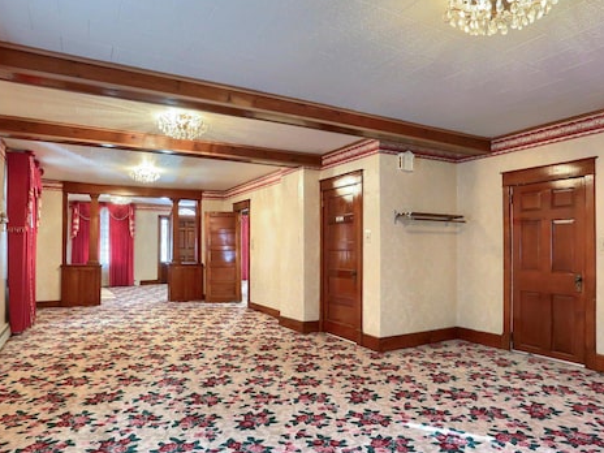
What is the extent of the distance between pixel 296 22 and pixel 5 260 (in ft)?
17.1

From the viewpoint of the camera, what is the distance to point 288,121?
413 centimetres

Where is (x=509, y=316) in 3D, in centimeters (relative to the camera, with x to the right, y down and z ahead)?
(258, 113, 505)

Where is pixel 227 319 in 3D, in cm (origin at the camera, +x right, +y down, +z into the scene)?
(-131, 163, 703)

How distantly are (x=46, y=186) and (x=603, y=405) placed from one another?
31.0 ft

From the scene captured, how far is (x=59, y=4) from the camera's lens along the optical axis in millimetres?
2368

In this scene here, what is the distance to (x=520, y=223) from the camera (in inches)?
198

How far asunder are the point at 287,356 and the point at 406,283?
1.81 m

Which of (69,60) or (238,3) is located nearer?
(238,3)

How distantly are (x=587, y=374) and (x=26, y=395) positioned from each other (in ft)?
17.3

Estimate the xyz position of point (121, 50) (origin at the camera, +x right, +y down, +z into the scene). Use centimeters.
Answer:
(-126, -123, 290)

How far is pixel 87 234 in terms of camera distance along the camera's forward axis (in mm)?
12396

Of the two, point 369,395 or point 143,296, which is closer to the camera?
point 369,395

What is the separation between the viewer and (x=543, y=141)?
478 cm

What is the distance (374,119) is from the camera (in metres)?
4.43

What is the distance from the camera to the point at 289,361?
4.49m

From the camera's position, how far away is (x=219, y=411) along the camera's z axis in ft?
10.1

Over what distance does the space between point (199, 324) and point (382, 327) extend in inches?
120

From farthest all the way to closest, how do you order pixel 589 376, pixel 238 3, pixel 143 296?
pixel 143 296, pixel 589 376, pixel 238 3

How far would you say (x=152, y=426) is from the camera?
111 inches

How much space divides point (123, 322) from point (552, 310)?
6.18m

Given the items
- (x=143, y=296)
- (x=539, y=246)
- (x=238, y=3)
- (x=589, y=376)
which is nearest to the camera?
(x=238, y=3)
